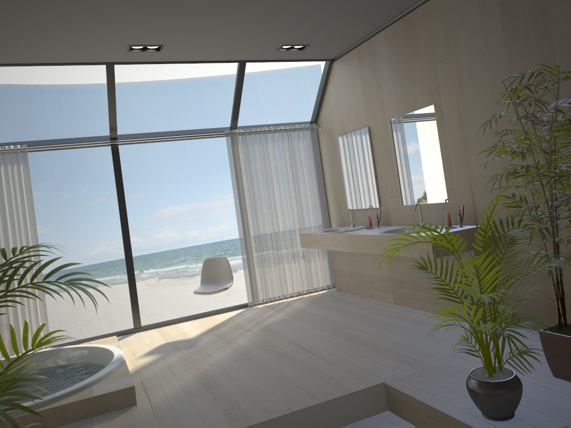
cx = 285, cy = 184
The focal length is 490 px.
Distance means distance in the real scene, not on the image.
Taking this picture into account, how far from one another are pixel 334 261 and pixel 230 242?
1023 centimetres

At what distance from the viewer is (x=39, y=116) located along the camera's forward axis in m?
14.4

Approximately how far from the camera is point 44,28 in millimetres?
3789

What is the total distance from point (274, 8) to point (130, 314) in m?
13.1

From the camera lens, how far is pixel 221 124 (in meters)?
16.1

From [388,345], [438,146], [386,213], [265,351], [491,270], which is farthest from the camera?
[386,213]

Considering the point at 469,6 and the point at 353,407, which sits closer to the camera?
the point at 353,407

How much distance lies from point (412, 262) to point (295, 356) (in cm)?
153

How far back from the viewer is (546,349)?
109 inches

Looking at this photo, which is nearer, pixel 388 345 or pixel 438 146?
pixel 388 345

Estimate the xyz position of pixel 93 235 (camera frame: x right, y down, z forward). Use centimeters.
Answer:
(-575, 153, 1478)

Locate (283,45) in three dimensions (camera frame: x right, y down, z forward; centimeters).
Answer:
(-2, -141, 500)

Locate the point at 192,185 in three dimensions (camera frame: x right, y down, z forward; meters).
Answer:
(-2.97, 0.05, 15.82)

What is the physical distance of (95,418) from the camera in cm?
310

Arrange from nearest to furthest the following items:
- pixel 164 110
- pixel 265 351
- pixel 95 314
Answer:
1. pixel 265 351
2. pixel 95 314
3. pixel 164 110

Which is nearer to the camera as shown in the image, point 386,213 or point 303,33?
point 303,33

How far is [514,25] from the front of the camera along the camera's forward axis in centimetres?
348

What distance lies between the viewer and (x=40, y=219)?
14134 mm

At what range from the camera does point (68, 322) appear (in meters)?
14.3

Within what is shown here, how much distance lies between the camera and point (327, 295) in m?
5.87

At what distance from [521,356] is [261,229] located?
3828mm

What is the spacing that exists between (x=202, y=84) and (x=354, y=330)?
1306cm

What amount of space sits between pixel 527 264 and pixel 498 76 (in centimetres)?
140
